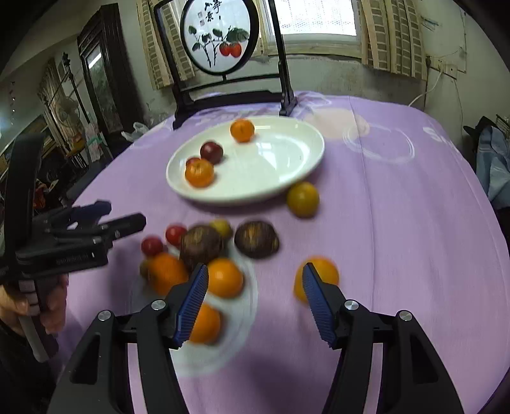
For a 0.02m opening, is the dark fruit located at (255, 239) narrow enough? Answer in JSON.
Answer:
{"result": false}
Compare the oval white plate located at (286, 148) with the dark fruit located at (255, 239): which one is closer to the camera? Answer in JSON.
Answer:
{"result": "dark fruit"}
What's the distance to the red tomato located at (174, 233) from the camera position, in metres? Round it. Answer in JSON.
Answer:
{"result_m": 0.21}
